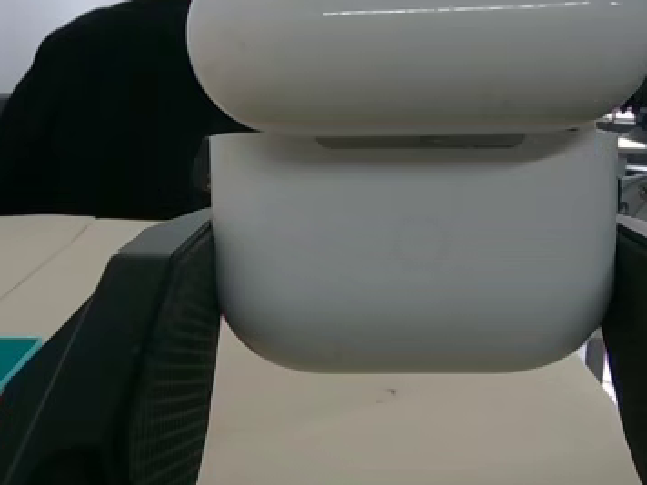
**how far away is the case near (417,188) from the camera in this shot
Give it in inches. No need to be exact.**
3 in.

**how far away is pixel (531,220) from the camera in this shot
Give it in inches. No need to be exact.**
3 in.

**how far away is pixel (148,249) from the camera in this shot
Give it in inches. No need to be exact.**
3 in.

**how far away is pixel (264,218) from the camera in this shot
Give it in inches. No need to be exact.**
3 in.

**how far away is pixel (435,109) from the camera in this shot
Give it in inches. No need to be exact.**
3 in.

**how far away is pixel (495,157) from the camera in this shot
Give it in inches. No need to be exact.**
3 in.

